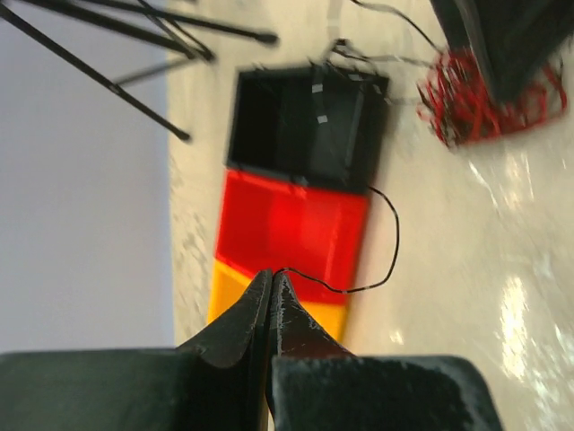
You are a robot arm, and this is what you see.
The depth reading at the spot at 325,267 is 429 mm.
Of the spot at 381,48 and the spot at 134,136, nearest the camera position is the spot at 381,48.
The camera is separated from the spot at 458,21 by 213 mm.
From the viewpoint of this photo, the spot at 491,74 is 166 mm away.
